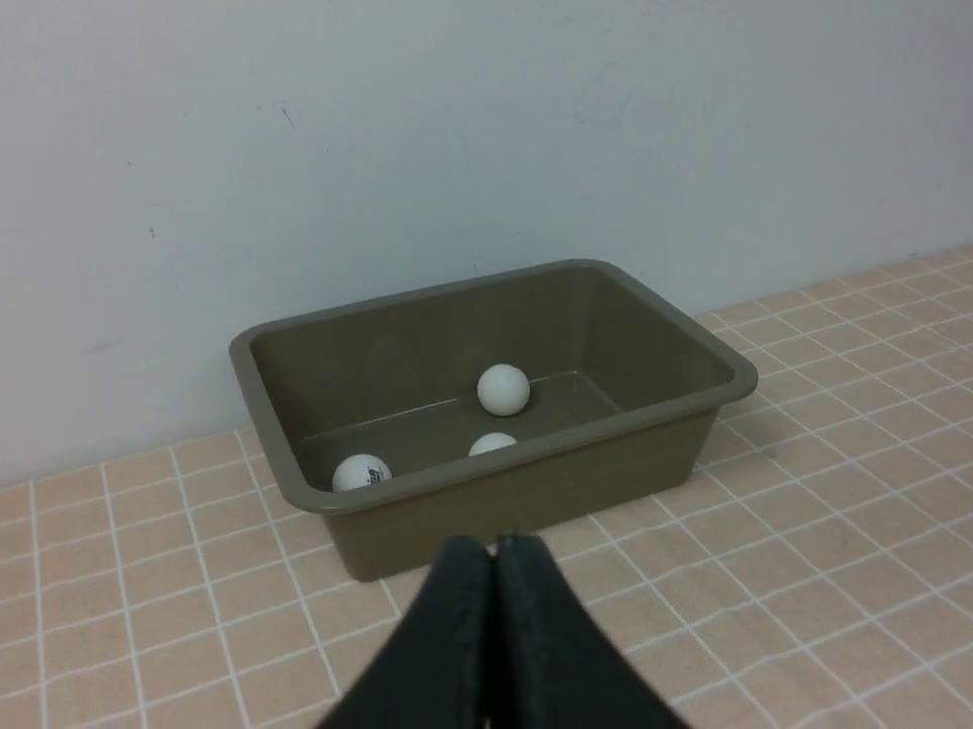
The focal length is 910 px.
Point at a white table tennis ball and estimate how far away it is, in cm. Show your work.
Position in the image: (503, 383)
Opposite edges: (476, 389), (529, 389)
Apparent span = 529 − 476 = 53 px
True span ≈ 4.1 cm
Depth = focal length × true span ÷ apparent span = 910 × 4.1 ÷ 53 = 70.4 cm
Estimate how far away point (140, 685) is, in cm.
50.0
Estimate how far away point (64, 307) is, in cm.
61.8
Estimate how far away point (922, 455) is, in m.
0.674
